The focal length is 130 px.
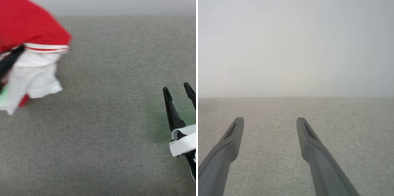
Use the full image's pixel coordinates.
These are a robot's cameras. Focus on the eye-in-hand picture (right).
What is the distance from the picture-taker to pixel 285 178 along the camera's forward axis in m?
0.166

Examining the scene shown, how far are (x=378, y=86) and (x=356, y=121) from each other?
32.5 cm

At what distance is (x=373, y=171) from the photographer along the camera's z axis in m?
0.177

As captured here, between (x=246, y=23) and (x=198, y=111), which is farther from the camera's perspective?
(x=246, y=23)

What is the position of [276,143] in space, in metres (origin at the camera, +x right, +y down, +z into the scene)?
(-0.031, 0.073, 0.213)

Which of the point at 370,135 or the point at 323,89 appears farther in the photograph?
the point at 323,89

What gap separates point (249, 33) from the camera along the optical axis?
459 millimetres

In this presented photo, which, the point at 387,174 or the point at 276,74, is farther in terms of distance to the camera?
the point at 276,74

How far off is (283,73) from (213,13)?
1.101 ft

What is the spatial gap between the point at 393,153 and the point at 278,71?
415mm

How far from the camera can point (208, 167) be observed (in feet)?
0.189

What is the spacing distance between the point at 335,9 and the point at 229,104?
0.412 metres

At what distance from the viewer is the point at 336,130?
0.239 m

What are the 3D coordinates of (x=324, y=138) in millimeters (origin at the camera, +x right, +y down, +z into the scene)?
(42, 63, 222)

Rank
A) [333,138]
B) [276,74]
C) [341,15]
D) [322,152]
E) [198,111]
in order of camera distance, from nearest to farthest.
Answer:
[322,152], [333,138], [198,111], [341,15], [276,74]

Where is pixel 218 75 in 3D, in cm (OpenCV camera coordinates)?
(-34.4, -10.1, 54.7)

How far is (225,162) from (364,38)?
0.502 meters

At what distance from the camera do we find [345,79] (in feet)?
1.706

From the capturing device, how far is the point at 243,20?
0.439 meters

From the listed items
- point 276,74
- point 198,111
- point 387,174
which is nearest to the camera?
point 387,174

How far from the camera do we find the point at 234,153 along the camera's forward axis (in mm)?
76

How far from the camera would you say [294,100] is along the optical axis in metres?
0.344

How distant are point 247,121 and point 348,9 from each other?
42.0 centimetres
